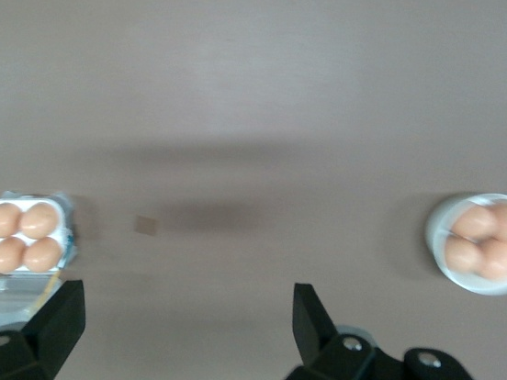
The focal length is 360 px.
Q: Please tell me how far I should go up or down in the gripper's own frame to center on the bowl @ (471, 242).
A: 66 millimeters down.
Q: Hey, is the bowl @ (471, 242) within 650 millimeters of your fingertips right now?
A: Yes.
